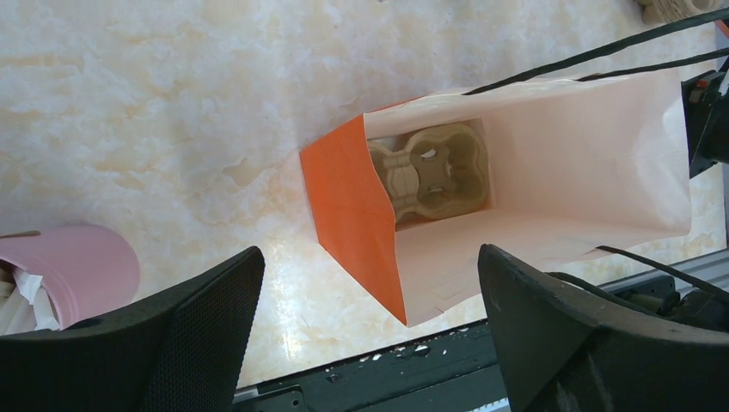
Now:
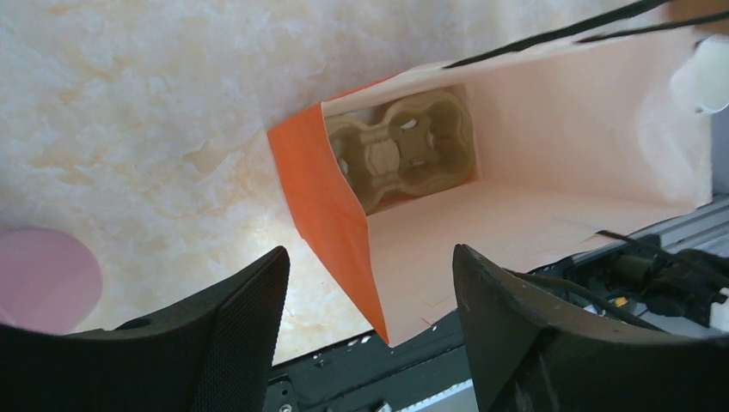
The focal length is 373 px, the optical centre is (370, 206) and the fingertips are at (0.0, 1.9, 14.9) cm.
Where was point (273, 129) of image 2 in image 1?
[306, 149]
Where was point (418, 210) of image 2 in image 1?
[434, 231]
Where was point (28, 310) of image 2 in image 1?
[69, 298]
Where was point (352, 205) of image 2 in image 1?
[382, 203]
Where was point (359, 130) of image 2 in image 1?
[383, 155]
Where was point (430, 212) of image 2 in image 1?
[445, 233]
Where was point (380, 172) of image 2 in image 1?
[400, 194]
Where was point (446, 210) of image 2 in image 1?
[461, 232]
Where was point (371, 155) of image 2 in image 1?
[393, 178]
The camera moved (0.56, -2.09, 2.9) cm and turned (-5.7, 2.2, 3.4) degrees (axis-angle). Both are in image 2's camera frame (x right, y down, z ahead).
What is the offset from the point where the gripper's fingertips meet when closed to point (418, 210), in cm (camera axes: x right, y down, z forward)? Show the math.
In image 1: (434, 231)
Lens distortion: small
Corrected for the turn = (434, 231) rotated by (5.7, -2.2, -3.4) degrees = (420, 190)
Parallax in y = 190 − 210 = -20 px
Pixels from centre = 190 − 206 = -16 px
Depth = (focal length × move down − pixels from centre × move ahead) / parallax = (373 × (-2.09) − (-16) × 2.9) / (-20) = (-779.57 − (-46.4)) / (-20) = -733.17 / (-20) = 36.7 cm
Right of the camera = (x − centre x) × depth / focal length = (418 − 370) × 36.7 / 373 = 4.7 cm
Down from the camera = (y − centre y) × depth / focal length = (210 − 206) × 36.7 / 373 = 0.4 cm
From the fingertips = (right, down, depth) − fingertips = (4.7, 0.4, 36.7) − (0.0, 1.9, 14.9) = (4.7, -1.5, 21.8) cm
Between the fingers? no
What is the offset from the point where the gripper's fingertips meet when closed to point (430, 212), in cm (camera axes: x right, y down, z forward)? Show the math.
In image 1: (445, 233)
Lens distortion: small
Corrected for the turn = (445, 233) rotated by (5.7, -2.2, -3.4) degrees = (430, 192)
Parallax in y = 192 − 212 = -20 px
Pixels from centre = 192 − 206 = -14 px
Depth = (focal length × move down − pixels from centre × move ahead) / parallax = (373 × (-2.09) − (-14) × 2.9) / (-20) = (-779.57 − (-40.6)) / (-20) = -738.97 / (-20) = 36.9 cm
Right of the camera = (x − centre x) × depth / focal length = (430 − 370) × 36.9 / 373 = 5.9 cm
Down from the camera = (y − centre y) × depth / focal length = (212 − 206) × 36.9 / 373 = 0.6 cm
From the fingertips = (right, down, depth) − fingertips = (5.9, 0.6, 36.9) − (0.0, 1.9, 14.9) = (5.9, -1.3, 22.0) cm
Between the fingers? no
